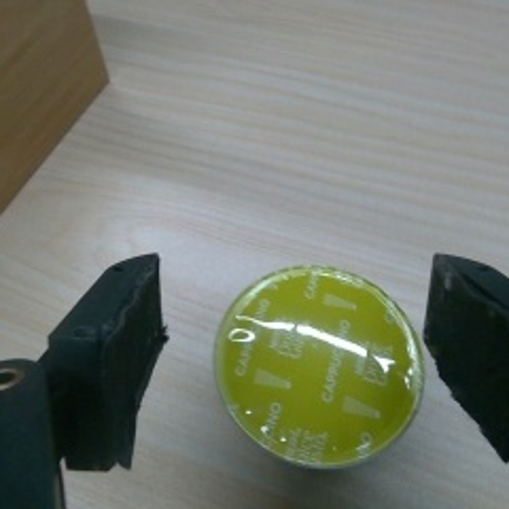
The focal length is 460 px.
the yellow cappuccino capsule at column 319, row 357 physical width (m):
0.05
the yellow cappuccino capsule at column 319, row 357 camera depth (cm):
11
